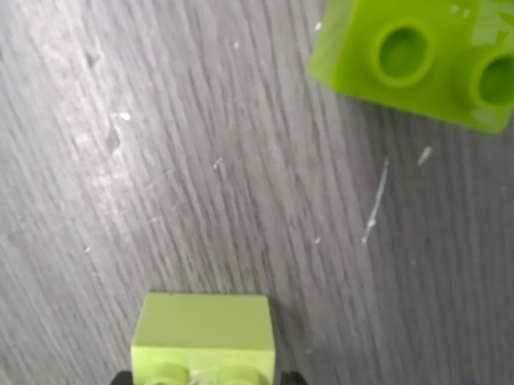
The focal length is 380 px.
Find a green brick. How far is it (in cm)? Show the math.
Pixel: (201, 343)
Edge pixels: (133, 380), (273, 384)
Apparent size = √((273 − 133)² + (384 − 380)²) = 140 px
Actual size ≈ 3.1 cm
Depth = focal length × actual size / apparent size = 380 × 3.1 / 140 = 8.4 cm
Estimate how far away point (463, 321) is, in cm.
10.1
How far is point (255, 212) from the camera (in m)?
0.09
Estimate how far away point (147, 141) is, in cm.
8.9
